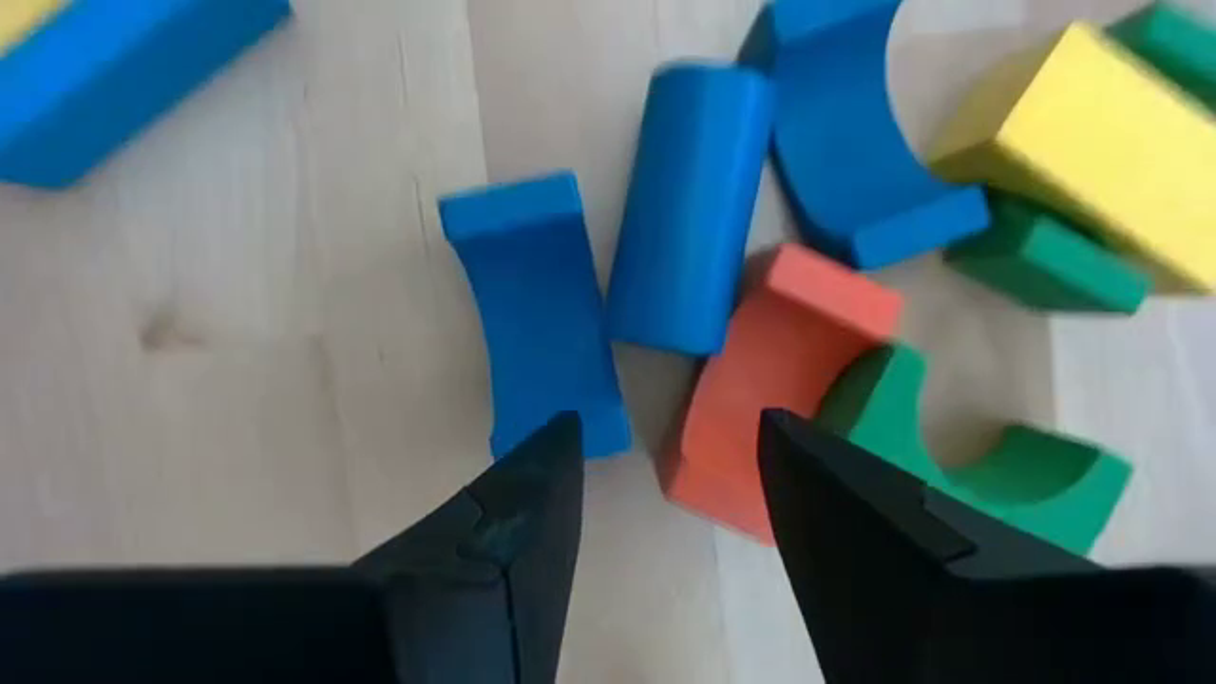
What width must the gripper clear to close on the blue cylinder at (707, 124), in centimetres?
It's about 3 centimetres across.
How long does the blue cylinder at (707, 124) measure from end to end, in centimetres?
My estimate is 6 centimetres.
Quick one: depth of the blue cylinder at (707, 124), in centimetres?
The camera is 13 centimetres from the blue cylinder at (707, 124).
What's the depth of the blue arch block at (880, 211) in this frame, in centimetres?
The camera is 13 centimetres from the blue arch block at (880, 211).
